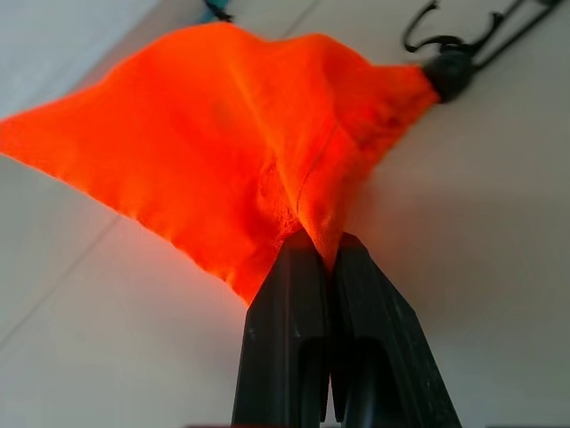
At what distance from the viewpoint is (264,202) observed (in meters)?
0.107

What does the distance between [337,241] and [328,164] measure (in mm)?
22

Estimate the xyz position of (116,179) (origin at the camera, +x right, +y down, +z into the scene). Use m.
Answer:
(-0.063, -0.013, 0.131)

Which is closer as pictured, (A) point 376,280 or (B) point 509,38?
(A) point 376,280

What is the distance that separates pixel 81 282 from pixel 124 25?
0.213 m

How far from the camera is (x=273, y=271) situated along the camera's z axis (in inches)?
2.90

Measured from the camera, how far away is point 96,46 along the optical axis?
276mm

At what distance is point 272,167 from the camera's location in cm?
10.5

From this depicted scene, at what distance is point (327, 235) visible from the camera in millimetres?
78

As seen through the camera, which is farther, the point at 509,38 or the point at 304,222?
the point at 509,38

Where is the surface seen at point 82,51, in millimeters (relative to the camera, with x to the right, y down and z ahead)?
(-166, -134, 287)

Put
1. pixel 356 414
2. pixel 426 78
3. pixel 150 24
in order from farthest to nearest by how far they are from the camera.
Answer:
pixel 150 24
pixel 426 78
pixel 356 414

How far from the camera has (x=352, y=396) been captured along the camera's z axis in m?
0.065

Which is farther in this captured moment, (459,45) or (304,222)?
(459,45)

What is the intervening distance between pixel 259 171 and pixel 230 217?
0.017 m

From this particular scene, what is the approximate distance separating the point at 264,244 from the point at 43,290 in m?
0.156

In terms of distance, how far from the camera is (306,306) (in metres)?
0.065

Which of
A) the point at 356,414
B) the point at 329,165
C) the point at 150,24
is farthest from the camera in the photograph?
the point at 150,24

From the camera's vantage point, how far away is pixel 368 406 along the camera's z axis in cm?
6.2

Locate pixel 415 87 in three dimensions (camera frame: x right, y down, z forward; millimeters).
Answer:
(41, -40, 111)

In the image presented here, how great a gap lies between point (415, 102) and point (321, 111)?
0.035 metres

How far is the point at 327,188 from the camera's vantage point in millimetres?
84
